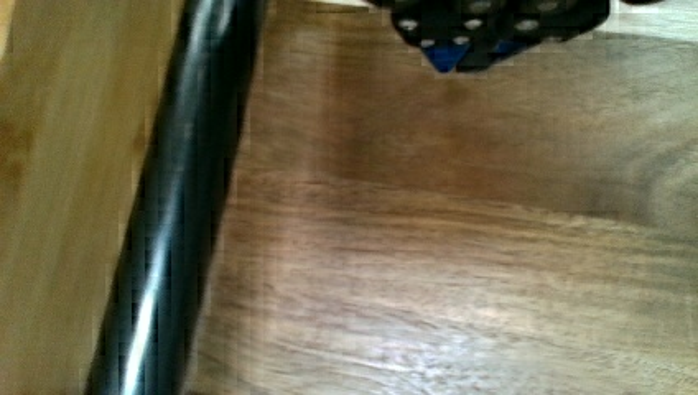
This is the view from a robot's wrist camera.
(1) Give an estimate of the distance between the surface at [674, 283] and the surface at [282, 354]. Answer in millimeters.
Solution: Just about 137 mm.
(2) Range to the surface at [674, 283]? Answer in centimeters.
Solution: It's roughly 17.2 cm from the lens.
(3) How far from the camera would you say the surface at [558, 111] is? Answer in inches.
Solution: Roughly 7.5 in.
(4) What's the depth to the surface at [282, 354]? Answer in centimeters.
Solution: That's 18.1 cm.
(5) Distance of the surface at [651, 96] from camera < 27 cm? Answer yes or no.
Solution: Yes.
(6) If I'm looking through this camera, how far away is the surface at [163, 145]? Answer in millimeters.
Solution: Roughly 127 mm from the viewpoint.
